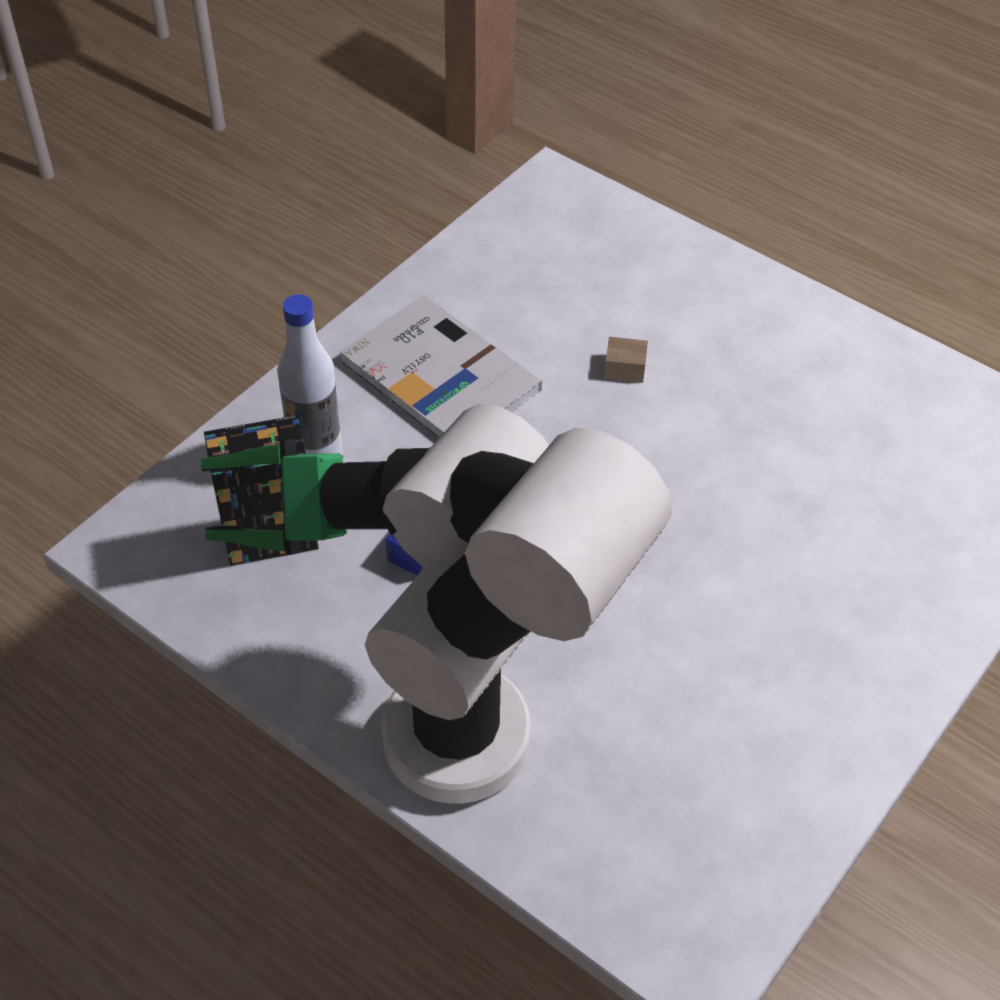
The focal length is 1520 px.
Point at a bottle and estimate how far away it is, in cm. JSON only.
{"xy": [308, 380], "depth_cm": 159.5}
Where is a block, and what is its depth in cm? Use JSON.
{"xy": [626, 359], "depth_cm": 178.3}
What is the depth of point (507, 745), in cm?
145.1
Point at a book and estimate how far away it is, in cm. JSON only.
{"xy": [437, 366], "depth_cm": 179.0}
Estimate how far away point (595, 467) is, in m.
1.11
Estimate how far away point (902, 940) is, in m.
2.16
